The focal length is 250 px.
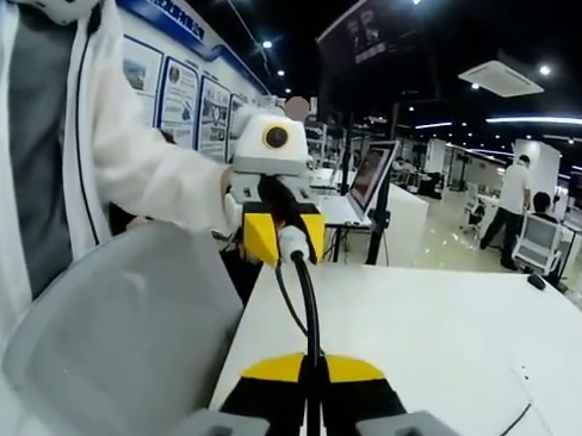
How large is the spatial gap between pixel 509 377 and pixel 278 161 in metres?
0.570

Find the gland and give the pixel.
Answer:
[290, 243]

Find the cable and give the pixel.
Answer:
(308, 315)

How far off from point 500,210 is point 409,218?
205.0 cm

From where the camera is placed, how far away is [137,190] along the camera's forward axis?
32.5 cm

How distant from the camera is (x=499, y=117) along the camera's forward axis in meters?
3.488

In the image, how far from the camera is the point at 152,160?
0.324m

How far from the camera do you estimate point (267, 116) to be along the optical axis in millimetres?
248

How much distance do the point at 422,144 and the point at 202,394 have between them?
5.708m

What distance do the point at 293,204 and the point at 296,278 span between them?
0.475 m

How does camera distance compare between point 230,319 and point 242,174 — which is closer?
point 242,174

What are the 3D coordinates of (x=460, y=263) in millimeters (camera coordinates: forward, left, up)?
(2544, -2077, -525)

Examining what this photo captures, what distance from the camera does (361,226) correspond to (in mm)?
690

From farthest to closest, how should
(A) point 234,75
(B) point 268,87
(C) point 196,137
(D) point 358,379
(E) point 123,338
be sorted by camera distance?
(B) point 268,87 → (A) point 234,75 → (C) point 196,137 → (E) point 123,338 → (D) point 358,379

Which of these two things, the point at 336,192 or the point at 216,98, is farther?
the point at 216,98

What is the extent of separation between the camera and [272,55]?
3572 millimetres

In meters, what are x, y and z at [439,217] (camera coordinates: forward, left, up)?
(4.582, -3.061, 0.073)

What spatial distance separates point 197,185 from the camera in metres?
0.327

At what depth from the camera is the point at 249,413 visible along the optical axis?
5.6 cm
